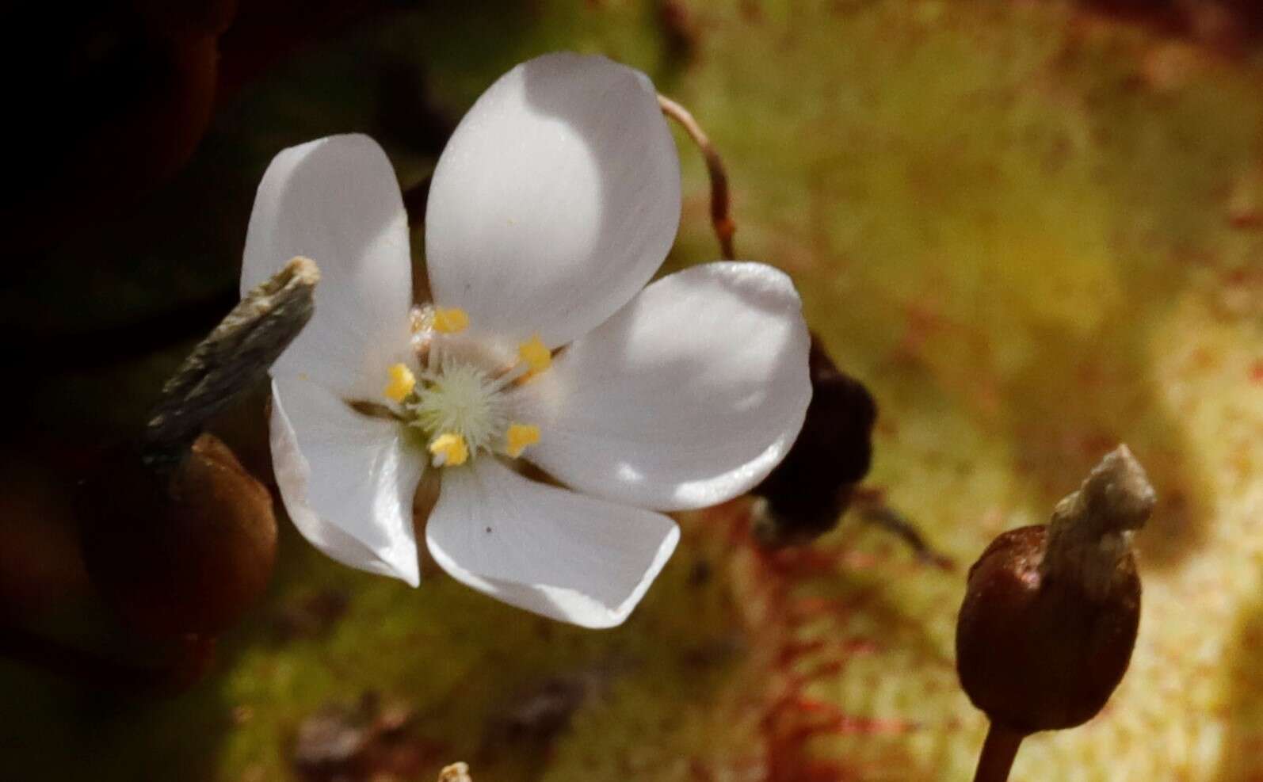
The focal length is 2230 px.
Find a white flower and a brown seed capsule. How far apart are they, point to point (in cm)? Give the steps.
White flower: pixel (519, 348), depth ≈ 7.3 cm
Brown seed capsule: pixel (1057, 605), depth ≈ 6.4 cm
Difference in the image plane ≈ 1.8 cm
Depth difference = 7.3 - 6.4 = 0.9 cm
Distance = √(difference in the image plane² + depth difference²) = √(1.8² + 0.9²) = 2.0 cm
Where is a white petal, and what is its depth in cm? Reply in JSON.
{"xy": [677, 392], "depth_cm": 7.0}
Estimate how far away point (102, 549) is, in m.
0.065
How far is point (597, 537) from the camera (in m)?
0.068
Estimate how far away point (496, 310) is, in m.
0.073
